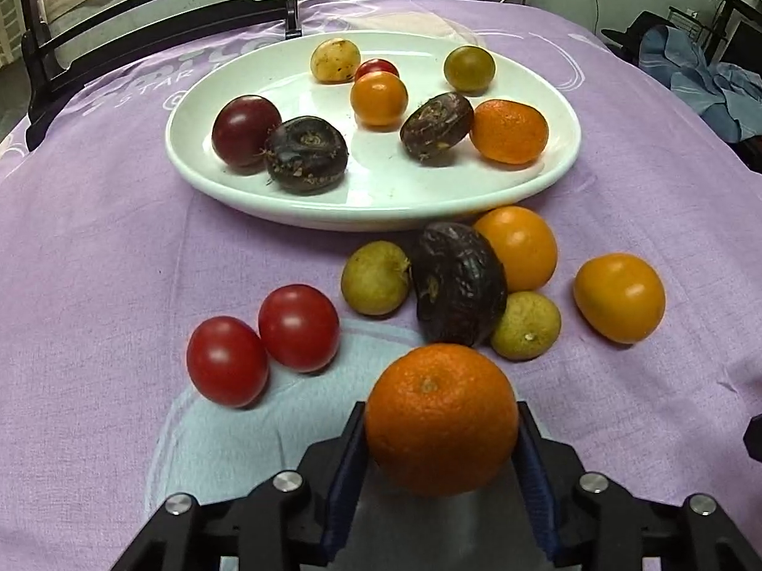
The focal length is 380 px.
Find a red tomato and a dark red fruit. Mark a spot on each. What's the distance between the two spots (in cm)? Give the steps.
Red tomato: pixel (296, 319), depth ≈ 11.8 cm
Dark red fruit: pixel (241, 127), depth ≈ 15.1 cm
Gap in the image plane ≈ 10.5 cm
Depth gap = 15.1 - 11.8 = 3.3 cm
Distance = √(gap in the image plane² + depth gap²) = √(10.5² + 3.3²) = 11.0 cm
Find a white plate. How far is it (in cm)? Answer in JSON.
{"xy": [385, 191], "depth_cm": 17.8}
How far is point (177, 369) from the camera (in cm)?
12.1
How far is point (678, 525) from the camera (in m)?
0.063
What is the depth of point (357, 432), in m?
0.101
